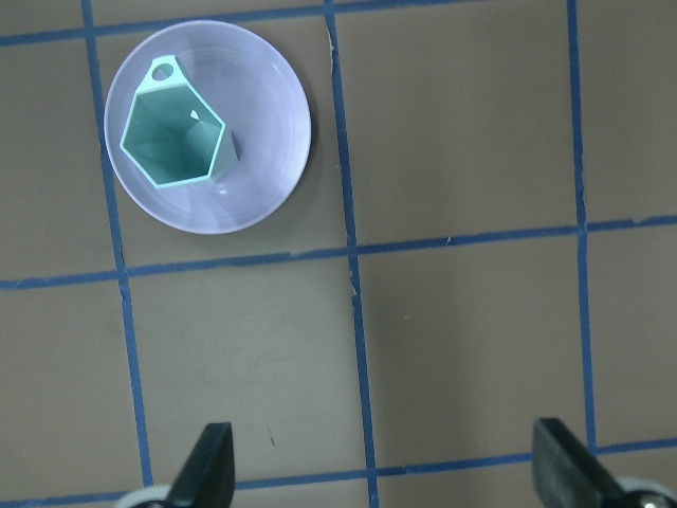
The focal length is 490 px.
How far does the camera sit from the cup?
Maybe 0.479 m.

do i go right to grab the cup? Return a boolean.
False

